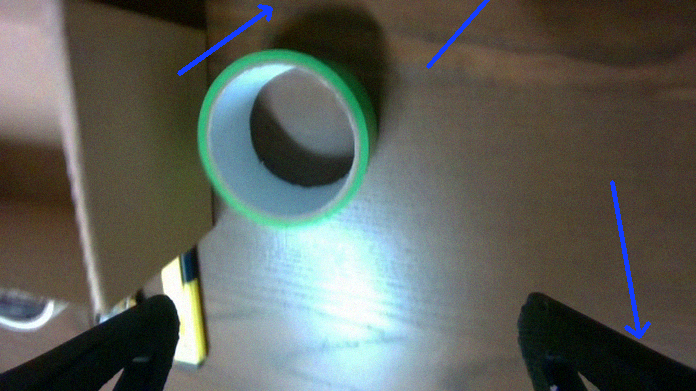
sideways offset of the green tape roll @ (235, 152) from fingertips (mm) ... 66 to the left
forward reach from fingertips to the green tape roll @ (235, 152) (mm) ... 128
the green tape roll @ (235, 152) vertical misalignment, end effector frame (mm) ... 7 up
